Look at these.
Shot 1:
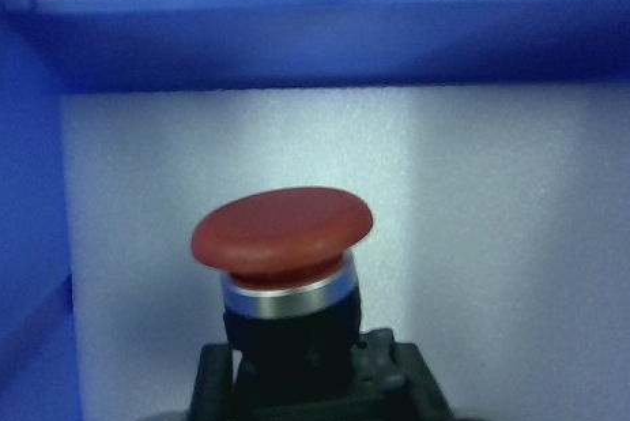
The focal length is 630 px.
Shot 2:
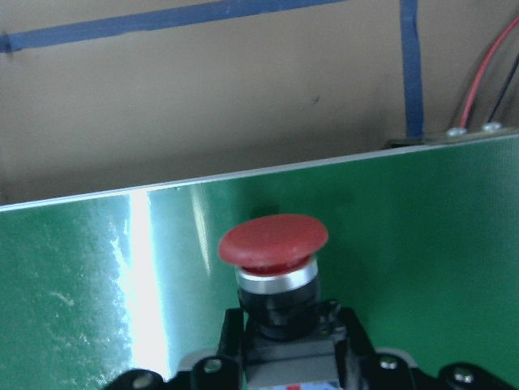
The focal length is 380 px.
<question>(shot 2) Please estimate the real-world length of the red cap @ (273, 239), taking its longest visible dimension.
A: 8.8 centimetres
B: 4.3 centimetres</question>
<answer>B</answer>
